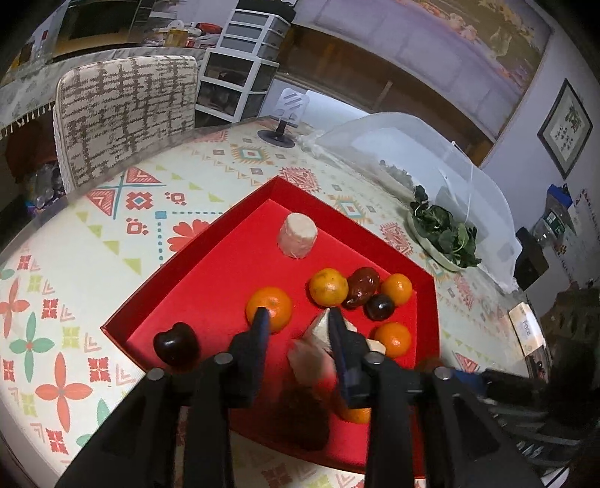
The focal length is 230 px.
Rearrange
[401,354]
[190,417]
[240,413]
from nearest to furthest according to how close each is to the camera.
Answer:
[190,417] → [240,413] → [401,354]

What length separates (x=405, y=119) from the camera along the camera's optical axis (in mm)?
443

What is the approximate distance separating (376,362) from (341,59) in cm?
167.8

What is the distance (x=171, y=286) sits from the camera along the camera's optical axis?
5.78 inches

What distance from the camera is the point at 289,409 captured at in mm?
128

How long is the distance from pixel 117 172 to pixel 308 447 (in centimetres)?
32.9

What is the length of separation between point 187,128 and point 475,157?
162.0 centimetres

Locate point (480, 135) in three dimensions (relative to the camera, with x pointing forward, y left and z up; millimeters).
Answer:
(1036, -1221, 794)

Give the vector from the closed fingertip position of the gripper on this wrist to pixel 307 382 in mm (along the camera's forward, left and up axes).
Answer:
(13, -6, -56)

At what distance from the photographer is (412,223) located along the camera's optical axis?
1.274ft

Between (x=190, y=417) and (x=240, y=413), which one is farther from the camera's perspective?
(x=240, y=413)

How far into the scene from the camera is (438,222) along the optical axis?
0.370 meters

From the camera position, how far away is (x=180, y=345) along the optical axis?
0.110 m

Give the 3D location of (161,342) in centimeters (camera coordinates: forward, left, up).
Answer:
(10.5, 7.7, -4.9)

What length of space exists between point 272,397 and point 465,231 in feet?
1.457

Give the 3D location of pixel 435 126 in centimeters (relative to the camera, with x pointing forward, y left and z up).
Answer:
(114.2, -89.1, 82.7)

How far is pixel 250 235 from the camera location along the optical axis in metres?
0.220

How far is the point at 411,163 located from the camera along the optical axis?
0.506m

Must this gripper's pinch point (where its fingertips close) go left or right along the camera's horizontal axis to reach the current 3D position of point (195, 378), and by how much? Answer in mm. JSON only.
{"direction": "left", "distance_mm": 39}

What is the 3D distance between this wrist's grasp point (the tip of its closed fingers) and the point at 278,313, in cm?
2.4

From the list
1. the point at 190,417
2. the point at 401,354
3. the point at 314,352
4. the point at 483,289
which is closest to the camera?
the point at 190,417

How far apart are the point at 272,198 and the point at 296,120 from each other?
0.732 feet

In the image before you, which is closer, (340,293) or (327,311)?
(327,311)

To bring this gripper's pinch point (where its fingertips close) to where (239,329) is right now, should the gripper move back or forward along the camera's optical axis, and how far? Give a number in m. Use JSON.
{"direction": "forward", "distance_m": 0.025}

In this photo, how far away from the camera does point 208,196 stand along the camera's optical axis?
0.779 feet

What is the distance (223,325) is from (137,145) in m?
0.475
